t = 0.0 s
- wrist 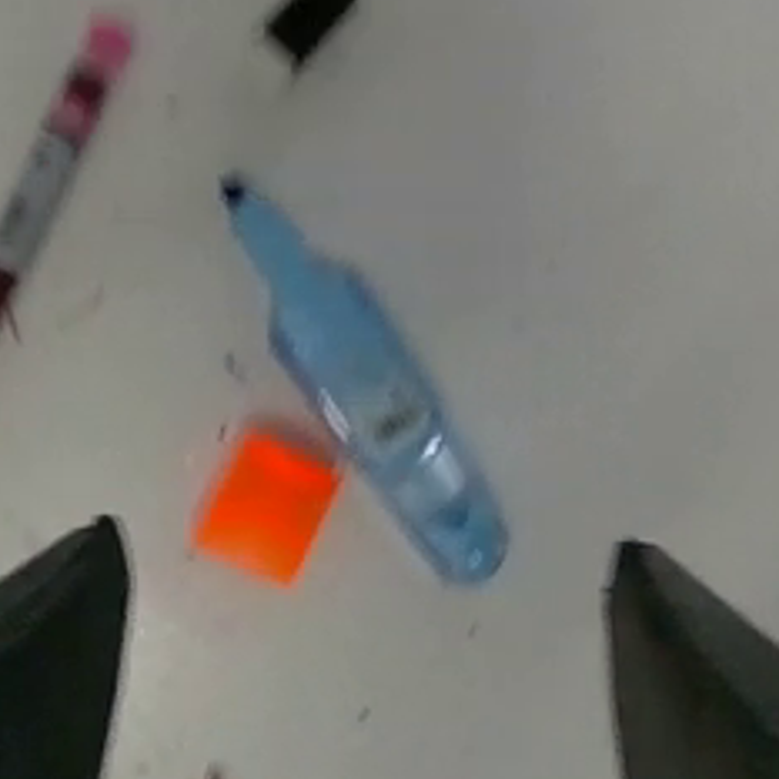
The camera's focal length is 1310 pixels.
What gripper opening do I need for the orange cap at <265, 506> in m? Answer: 0.027 meters
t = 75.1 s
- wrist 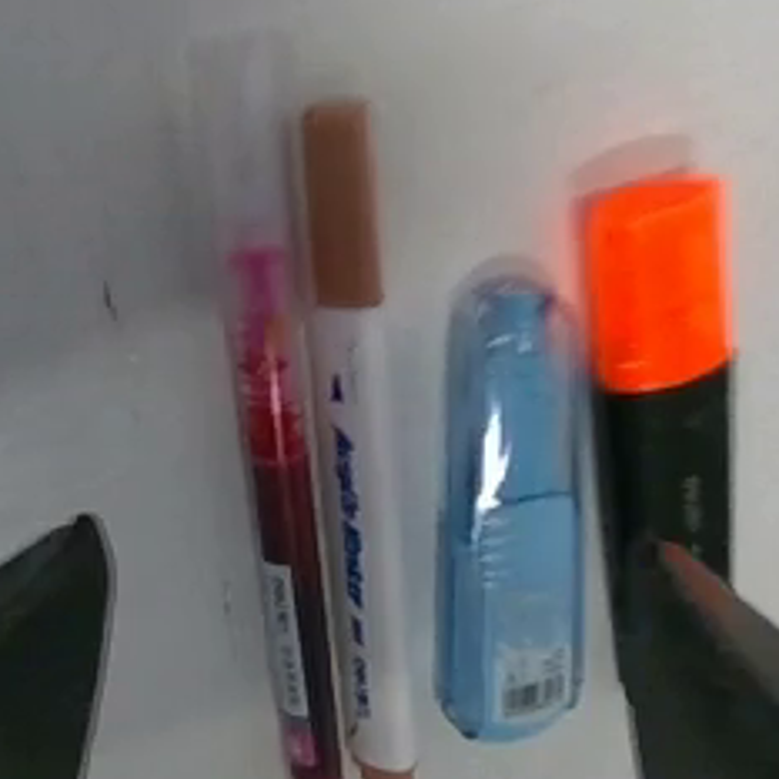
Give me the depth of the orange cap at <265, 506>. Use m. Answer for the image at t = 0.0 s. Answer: 0.314 meters
